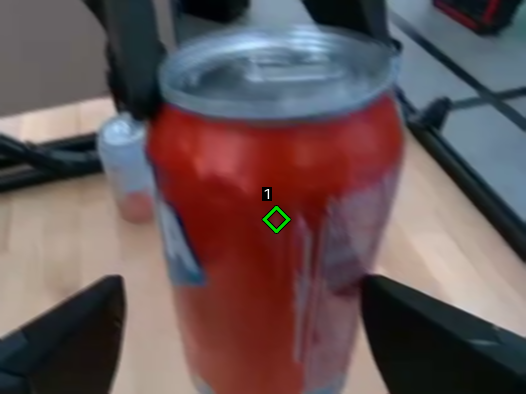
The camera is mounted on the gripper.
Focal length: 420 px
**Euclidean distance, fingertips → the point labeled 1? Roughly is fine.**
about 3 cm

